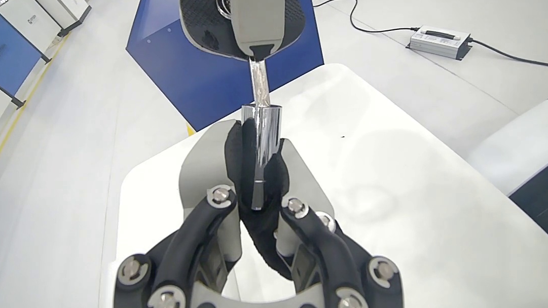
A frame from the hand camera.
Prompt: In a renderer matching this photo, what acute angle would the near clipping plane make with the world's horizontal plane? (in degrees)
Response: 40 deg

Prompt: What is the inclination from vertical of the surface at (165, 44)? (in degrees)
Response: 10 deg

